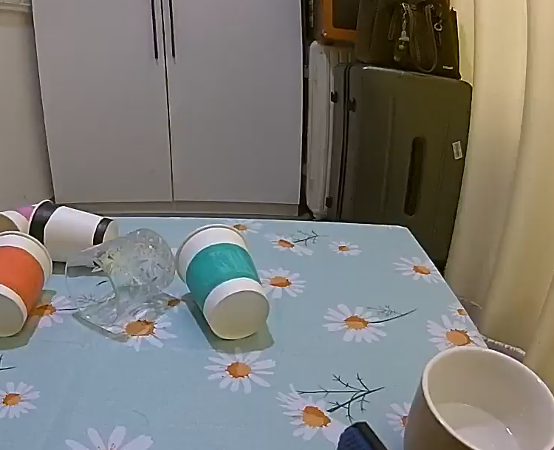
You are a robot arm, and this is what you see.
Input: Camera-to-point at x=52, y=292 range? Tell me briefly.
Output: About 0.433 meters from the camera.
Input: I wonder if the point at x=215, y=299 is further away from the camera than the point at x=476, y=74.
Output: nope
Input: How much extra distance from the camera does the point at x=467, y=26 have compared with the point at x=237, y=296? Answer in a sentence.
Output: The point at x=467, y=26 is 0.821 meters farther back.
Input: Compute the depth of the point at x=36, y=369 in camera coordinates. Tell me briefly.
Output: 0.319 meters.
